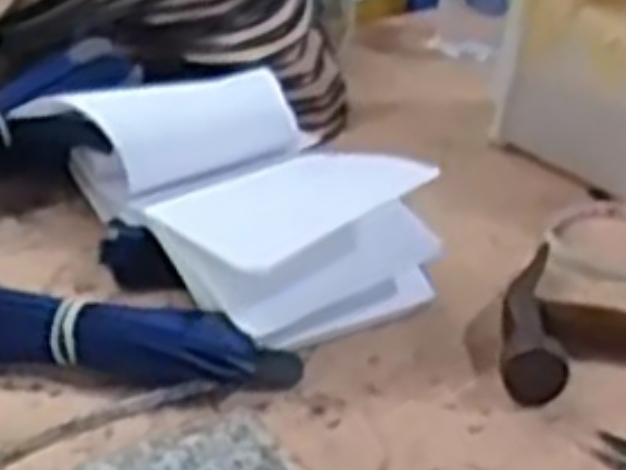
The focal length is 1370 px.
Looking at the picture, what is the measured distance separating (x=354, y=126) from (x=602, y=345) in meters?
0.28

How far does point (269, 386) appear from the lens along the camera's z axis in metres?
0.69

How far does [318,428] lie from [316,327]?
0.07 meters

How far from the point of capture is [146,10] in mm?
911

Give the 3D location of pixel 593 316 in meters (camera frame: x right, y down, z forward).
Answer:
(0.150, 0.043, 0.732)

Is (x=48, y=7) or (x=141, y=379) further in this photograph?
(x=48, y=7)

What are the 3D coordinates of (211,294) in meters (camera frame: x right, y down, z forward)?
(-0.053, 0.031, 0.721)

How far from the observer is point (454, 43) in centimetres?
106.4

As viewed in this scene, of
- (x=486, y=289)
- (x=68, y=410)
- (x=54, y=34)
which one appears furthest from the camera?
(x=54, y=34)

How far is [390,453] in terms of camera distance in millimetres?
658

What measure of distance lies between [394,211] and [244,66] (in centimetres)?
18.3

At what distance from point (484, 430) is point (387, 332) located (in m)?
0.10

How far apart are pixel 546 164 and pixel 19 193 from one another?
34.5cm

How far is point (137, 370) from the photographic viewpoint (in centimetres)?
67.6

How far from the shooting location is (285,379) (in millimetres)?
693

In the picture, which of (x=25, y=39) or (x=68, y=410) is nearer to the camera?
(x=68, y=410)

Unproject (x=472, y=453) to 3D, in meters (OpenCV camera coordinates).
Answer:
(0.076, 0.104, 0.659)

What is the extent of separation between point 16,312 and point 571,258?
336 millimetres

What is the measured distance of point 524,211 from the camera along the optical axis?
896 mm

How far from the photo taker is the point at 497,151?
3.035 ft

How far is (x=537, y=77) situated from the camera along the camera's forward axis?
0.89m

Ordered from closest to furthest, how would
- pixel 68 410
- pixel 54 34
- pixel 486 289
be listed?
pixel 68 410 < pixel 486 289 < pixel 54 34
